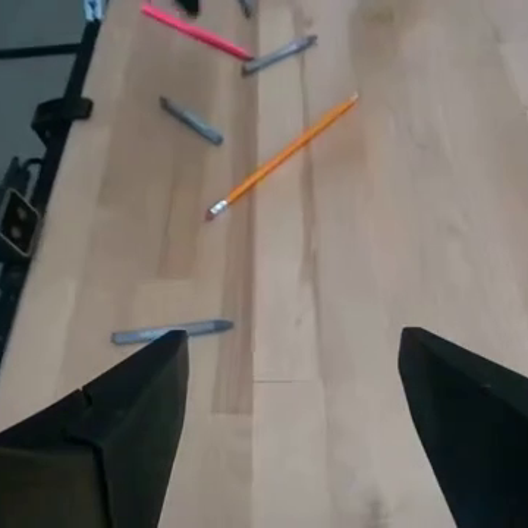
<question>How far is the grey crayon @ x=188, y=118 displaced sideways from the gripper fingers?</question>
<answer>Left: 6.6 centimetres.</answer>
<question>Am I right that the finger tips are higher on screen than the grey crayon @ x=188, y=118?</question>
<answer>No.</answer>
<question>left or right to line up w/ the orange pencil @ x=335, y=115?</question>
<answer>Right.</answer>
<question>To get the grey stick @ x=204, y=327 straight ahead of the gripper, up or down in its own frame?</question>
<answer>Down.</answer>
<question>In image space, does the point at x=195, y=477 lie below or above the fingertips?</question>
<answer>Below.</answer>
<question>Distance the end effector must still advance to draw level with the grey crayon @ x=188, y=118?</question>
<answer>36.7 centimetres.</answer>
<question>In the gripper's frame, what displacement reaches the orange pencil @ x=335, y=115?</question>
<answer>Right: 6.8 centimetres, then up: 3.4 centimetres, then forward: 35.3 centimetres.</answer>
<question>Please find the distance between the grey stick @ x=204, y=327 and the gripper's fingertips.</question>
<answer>23.4 centimetres.</answer>
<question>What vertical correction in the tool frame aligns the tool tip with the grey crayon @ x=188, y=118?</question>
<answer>Up: 3.0 centimetres.</answer>
